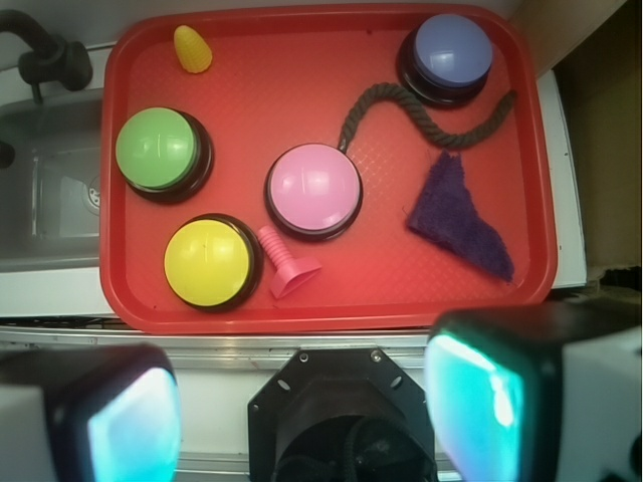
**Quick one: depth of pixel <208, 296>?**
27.2 centimetres

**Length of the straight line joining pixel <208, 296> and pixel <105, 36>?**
28.3 centimetres

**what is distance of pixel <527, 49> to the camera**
28.5 centimetres

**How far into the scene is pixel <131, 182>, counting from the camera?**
28.2 centimetres

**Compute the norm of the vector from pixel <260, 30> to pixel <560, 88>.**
29.9 centimetres

